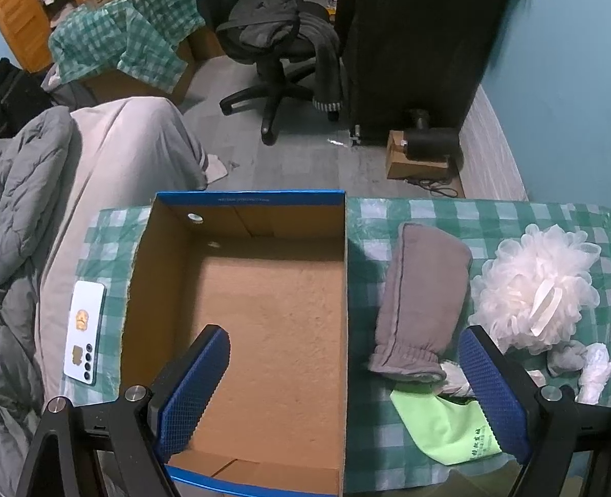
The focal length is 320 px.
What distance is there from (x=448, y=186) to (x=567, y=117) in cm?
72.7

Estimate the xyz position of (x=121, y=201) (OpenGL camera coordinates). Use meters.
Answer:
(-0.571, 0.139, -0.840)

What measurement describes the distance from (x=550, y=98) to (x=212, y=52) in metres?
1.938

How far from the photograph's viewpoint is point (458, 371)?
29.9 centimetres

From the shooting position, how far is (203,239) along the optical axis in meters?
0.426

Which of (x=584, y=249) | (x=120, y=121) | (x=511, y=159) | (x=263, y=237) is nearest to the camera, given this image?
(x=584, y=249)

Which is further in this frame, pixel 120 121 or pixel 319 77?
pixel 319 77

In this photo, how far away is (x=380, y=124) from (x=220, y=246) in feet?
3.343

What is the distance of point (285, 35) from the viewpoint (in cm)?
93.0

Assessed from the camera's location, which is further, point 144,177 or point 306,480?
point 144,177

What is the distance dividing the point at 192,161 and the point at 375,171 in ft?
2.551

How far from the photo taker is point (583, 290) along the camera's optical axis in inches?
9.29

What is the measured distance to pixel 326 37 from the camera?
0.993 m

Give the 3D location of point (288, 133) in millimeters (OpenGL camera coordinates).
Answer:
(-86, 537, -1405)

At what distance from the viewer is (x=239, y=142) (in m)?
1.416

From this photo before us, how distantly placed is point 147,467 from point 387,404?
1.112ft

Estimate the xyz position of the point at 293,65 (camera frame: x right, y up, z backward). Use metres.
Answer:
(-0.087, 0.959, -1.456)

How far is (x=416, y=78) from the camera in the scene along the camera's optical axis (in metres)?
0.933

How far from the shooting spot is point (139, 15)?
97.1cm

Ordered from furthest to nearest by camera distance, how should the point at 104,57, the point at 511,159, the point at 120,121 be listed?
the point at 104,57, the point at 120,121, the point at 511,159

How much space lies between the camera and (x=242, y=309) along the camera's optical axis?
0.387 metres

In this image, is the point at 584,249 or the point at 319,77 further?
the point at 319,77

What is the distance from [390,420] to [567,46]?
823 mm
